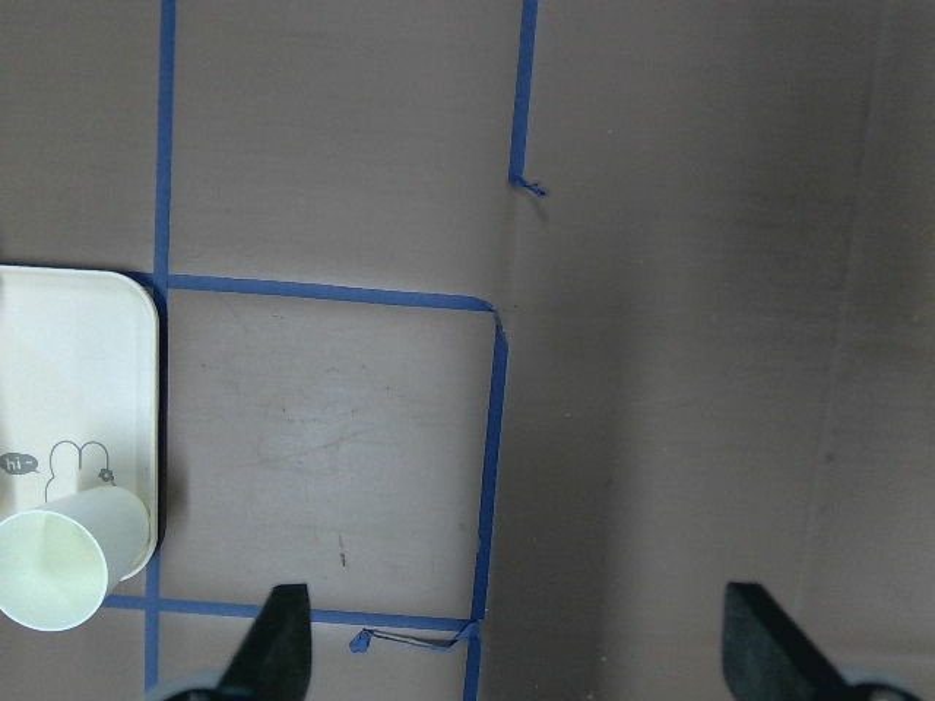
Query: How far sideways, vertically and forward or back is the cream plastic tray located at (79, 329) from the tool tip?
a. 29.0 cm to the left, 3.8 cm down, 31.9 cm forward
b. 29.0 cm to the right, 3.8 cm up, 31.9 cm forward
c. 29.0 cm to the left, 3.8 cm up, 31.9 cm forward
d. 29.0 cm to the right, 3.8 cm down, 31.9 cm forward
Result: c
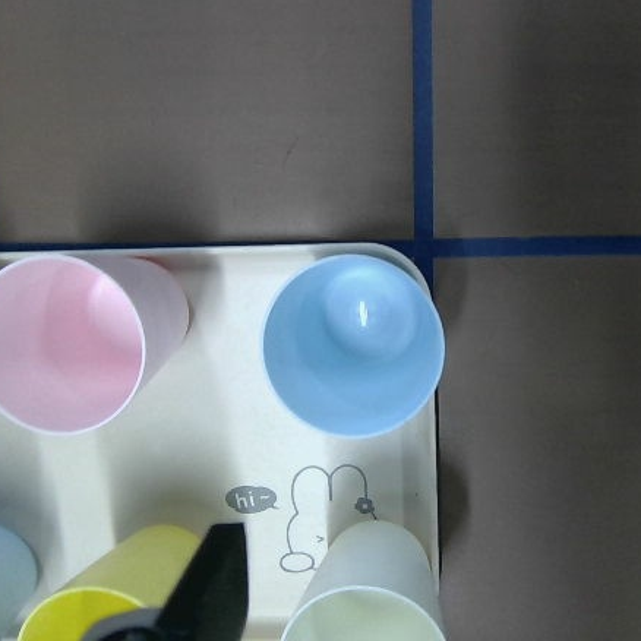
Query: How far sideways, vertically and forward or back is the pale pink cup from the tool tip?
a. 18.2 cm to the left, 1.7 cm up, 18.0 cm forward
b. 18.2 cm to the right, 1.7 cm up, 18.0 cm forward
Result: a
